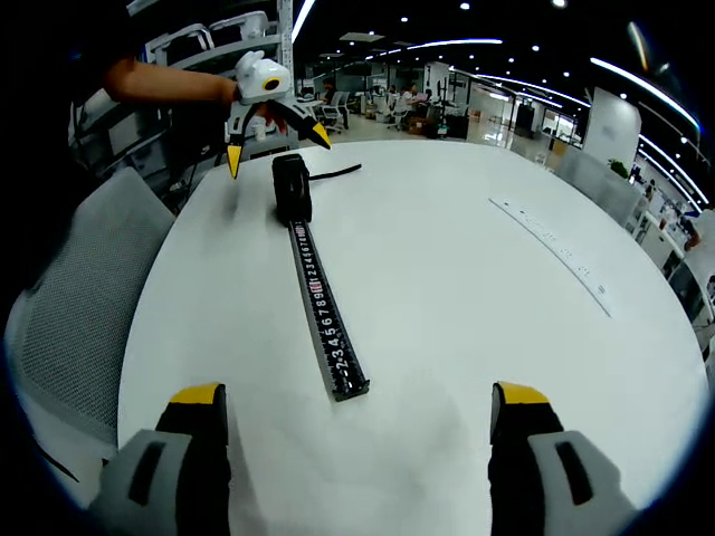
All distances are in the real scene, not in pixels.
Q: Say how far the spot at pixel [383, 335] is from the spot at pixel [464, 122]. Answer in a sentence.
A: The actual distance between the spot at pixel [383, 335] and the spot at pixel [464, 122] is close to 526.6 centimeters.
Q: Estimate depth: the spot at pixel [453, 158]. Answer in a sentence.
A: In this image, the depth of the spot at pixel [453, 158] is roughly 56.0 centimeters.
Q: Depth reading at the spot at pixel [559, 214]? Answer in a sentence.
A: The camera is separated from the spot at pixel [559, 214] by 37.4 centimeters.
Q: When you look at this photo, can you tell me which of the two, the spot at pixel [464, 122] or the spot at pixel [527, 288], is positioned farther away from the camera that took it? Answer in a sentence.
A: When the spot at pixel [464, 122] and the spot at pixel [527, 288] are compared by camera distance, the farther is the spot at pixel [464, 122].
